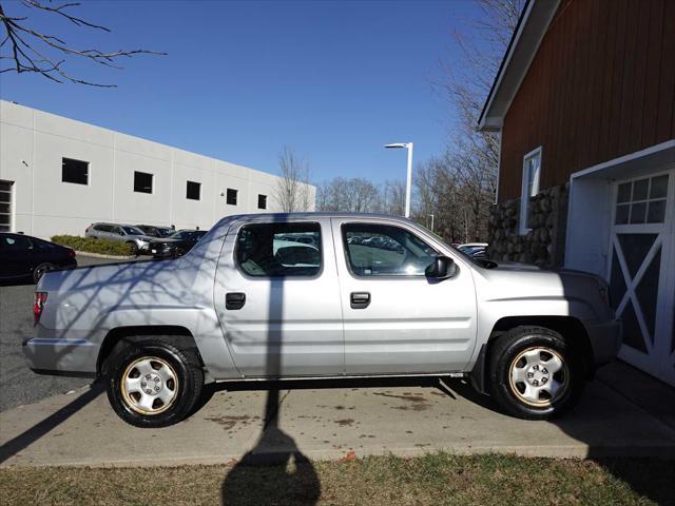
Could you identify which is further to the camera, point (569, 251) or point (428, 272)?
point (569, 251)

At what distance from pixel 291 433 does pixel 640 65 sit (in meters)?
5.51

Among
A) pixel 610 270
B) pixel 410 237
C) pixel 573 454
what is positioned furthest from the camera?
pixel 610 270

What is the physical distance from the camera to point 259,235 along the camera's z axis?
4.40 m

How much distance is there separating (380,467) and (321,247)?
1860 millimetres

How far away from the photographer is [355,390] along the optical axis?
503 centimetres

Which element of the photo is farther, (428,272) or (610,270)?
(610,270)

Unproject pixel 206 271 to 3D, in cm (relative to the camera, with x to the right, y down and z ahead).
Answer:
(-113, 16, 412)

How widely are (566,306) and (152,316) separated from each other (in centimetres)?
355

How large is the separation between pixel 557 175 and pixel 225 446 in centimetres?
675

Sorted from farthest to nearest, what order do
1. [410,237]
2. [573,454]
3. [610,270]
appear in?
[610,270] → [410,237] → [573,454]

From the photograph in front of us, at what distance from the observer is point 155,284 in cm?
408

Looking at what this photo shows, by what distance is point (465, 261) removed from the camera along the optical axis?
13.9ft

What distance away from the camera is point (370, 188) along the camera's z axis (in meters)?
54.8

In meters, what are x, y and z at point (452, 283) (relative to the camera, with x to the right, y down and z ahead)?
(1.01, 0.26, 4.16)

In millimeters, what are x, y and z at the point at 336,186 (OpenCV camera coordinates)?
(-60, -7668, 54562)

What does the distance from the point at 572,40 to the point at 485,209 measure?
22.8m

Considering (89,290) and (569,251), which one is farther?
(569,251)

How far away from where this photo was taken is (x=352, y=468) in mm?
3439

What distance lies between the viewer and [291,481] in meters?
3.32

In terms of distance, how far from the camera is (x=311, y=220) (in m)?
4.39

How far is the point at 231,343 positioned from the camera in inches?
160

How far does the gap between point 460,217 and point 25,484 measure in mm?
34323
